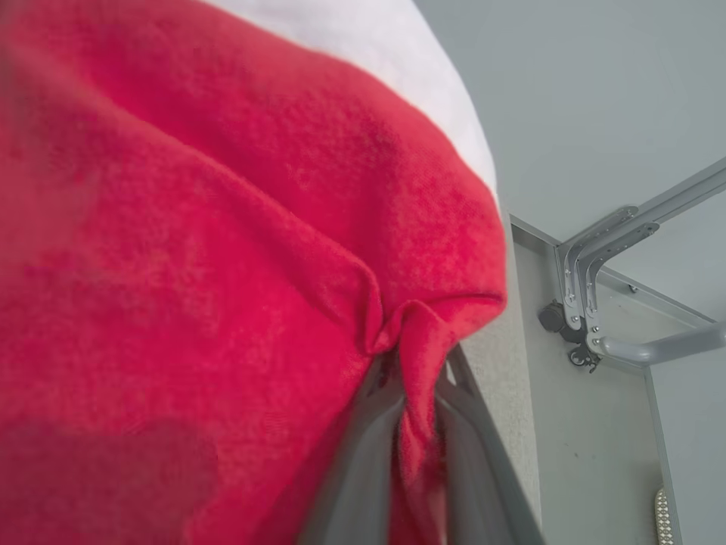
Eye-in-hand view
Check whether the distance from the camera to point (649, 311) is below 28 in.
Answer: No
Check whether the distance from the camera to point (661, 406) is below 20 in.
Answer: No
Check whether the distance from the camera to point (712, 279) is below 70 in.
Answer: Yes
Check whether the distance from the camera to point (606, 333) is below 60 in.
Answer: Yes
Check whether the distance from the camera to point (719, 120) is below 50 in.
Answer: Yes
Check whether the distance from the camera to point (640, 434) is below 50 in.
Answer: Yes
